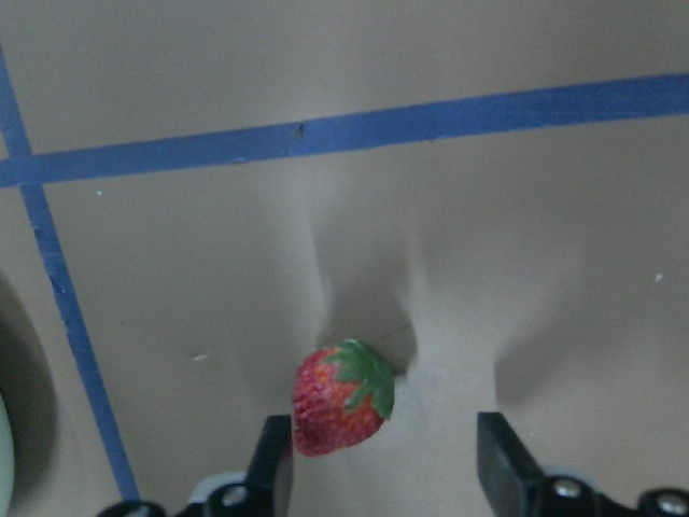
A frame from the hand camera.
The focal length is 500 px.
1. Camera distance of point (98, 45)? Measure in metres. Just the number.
0.151
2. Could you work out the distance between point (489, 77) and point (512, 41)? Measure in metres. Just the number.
0.010
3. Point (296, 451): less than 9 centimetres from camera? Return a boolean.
false
